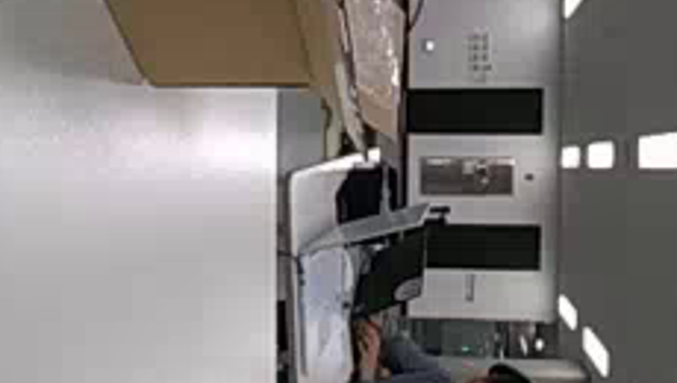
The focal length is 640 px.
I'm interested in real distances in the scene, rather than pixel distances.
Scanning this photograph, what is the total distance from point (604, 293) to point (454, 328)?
345.2cm

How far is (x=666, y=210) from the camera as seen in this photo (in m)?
4.885

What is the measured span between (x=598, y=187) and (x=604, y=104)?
958 mm

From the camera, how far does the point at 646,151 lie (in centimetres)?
540.2

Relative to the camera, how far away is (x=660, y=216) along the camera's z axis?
4.990 meters

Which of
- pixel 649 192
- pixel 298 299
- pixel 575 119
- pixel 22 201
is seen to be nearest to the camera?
pixel 22 201

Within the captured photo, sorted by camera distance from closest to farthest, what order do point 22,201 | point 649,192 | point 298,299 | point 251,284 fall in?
point 22,201, point 251,284, point 298,299, point 649,192

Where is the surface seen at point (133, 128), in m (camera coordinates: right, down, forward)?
(-0.133, -0.042, 0.437)

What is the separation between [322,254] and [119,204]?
972 millimetres

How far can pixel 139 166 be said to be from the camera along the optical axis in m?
0.442

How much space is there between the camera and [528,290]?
9.592 meters

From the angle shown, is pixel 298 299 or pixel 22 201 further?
pixel 298 299

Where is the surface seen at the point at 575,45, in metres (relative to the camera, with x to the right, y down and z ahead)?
(3.215, -1.981, 8.371)

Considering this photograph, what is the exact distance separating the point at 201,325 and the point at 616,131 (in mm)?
6586

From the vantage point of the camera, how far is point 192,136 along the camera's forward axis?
520mm

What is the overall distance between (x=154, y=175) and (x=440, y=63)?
9535 mm

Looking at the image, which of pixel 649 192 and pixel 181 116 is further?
pixel 649 192

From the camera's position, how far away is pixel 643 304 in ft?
17.836

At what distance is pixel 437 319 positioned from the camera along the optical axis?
9.933 metres

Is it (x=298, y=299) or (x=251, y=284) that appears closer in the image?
(x=251, y=284)

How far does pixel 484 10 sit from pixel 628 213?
4621mm

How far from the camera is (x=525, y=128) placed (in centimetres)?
946.3

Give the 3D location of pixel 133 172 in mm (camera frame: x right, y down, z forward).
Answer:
(-134, -13, 437)
